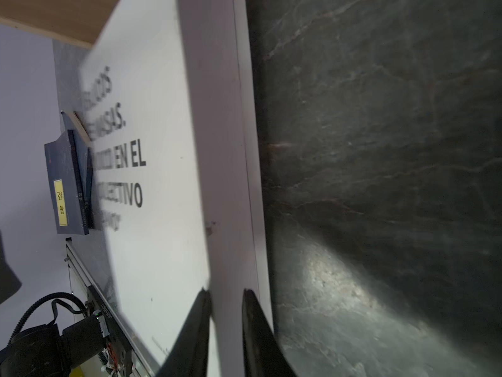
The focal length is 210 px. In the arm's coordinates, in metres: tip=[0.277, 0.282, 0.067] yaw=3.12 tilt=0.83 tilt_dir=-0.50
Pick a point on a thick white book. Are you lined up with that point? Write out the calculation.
Thick white book: at (155, 163)
Where the gripper would land if it went straight down: (223, 302)
Error right in the image ≈ -0.045 m
Error up in the image ≈ 0.056 m
Image right, in the arm's axes = (cos(yaw), sin(yaw)) = (cos(3.12), sin(3.12)) = (-1.000, 0.022)
Image up, in the arm's axes = (-sin(yaw), cos(yaw)) = (-0.022, -1.000)
Move = error right × image right + error up × image up = -0.045 × (-1.000, 0.022) + 0.056 × (-0.022, -1.000) = (0.044, -0.057) m
New position = tip + move = (0.277, 0.282) + (0.044, -0.057) = (0.321, 0.225) m
Distance to move = √(0.044² + (-0.057)²) = 0.072 m
Lined up (within 0.02 m)? 0.072 ≥ 0.02, so no
